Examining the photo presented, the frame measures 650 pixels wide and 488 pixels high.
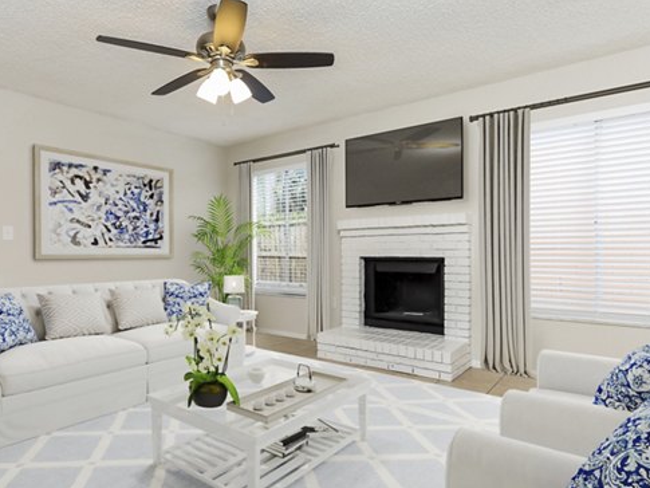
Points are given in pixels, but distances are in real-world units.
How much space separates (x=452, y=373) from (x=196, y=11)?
3.29 meters

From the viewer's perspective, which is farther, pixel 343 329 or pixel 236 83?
pixel 343 329

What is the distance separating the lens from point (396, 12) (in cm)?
272

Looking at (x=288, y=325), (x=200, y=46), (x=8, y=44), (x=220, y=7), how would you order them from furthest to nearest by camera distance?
(x=288, y=325)
(x=8, y=44)
(x=200, y=46)
(x=220, y=7)

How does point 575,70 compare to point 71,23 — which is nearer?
point 71,23

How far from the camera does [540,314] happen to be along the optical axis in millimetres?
3937

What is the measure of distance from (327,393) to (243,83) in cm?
193

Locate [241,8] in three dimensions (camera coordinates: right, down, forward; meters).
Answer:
(-0.43, -1.20, 2.19)

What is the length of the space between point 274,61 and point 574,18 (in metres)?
1.98

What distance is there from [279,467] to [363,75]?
3055mm

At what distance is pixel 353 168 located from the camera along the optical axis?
4793 mm

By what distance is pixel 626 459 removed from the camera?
0.89 metres

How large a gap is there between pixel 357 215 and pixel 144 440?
10.3 feet

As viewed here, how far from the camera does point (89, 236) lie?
449 cm

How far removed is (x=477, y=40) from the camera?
10.3 feet

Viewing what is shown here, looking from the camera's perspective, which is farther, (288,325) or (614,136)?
(288,325)

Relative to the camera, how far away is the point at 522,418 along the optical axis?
164 cm

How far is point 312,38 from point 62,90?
8.25 ft

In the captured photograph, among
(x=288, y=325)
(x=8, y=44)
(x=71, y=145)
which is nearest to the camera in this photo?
(x=8, y=44)

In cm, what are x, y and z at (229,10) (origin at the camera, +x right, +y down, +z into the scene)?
(-49, -119, 218)

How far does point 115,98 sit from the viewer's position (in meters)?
4.14

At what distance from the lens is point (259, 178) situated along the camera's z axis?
231 inches

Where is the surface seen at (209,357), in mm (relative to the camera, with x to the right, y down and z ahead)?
(-545, 535, 2011)
